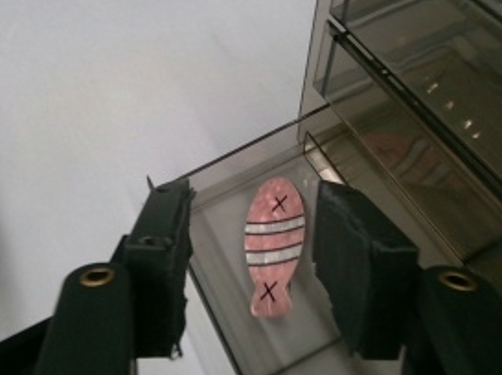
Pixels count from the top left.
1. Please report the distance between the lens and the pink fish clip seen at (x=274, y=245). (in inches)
It's 6.1 inches away.
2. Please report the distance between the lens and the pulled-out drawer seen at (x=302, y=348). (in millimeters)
It's 144 millimeters away.
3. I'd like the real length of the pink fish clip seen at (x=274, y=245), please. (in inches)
Estimated 2.3 inches.
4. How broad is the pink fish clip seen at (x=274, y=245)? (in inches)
I'd put it at 0.9 inches.
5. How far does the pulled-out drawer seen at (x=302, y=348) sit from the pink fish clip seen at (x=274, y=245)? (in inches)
Close to 1.5 inches.
